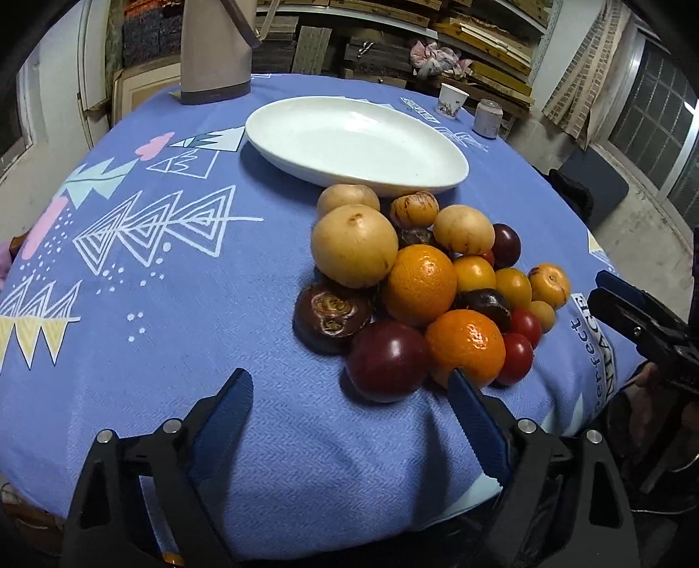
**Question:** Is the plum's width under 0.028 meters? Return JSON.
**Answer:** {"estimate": false}

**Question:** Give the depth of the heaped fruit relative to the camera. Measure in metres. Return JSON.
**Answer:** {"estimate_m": 0.136}

